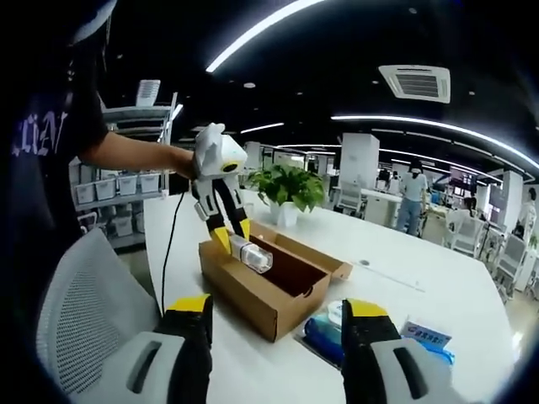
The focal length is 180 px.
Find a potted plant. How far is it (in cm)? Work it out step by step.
Pixel: (292, 189)
Edge pixels: (275, 165), (304, 210)
Span in pixels = √((304 − 275)² + (210 − 165)²) = 54 px
Physical span ≈ 24.6 cm
Depth = focal length × physical span ÷ span in pixels = 180 × 24.6 ÷ 54 = 82.0 cm
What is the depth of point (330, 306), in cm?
28.0
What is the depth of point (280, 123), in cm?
501.2
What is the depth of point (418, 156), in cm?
444.7
